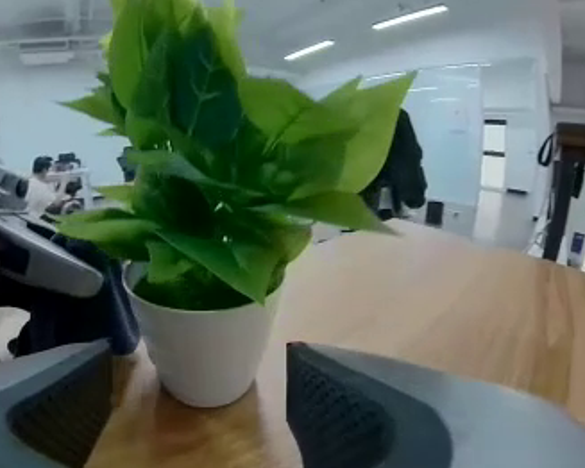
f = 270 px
the small white pot @ (x=208, y=340) depth (from camera) (m)	0.17
the small white pot @ (x=208, y=340) / pixel (x=210, y=408) distance (m)	0.09
farther from lens, pixel (x=406, y=186) or pixel (x=210, y=408)	pixel (x=406, y=186)
lens-to-pixel (x=22, y=267) distance (m)	0.12
